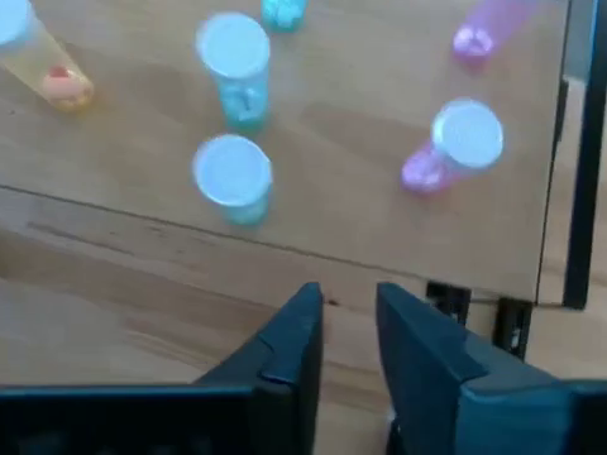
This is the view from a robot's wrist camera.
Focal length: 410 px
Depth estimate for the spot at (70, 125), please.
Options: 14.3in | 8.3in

8.3in

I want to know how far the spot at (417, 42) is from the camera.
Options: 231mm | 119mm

231mm

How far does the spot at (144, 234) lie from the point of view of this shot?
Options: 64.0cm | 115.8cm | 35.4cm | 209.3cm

35.4cm

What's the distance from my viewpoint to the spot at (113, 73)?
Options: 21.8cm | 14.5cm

21.8cm

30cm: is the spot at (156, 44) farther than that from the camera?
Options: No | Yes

No

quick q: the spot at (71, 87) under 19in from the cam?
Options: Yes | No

Yes

